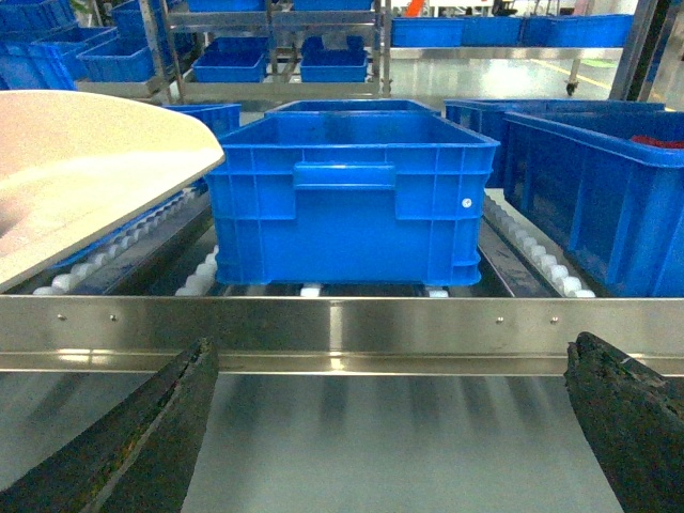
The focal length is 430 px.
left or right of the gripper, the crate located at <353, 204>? left
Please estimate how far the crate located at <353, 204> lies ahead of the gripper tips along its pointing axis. 364 mm
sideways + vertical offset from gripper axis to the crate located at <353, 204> 10 mm left; 108 mm down
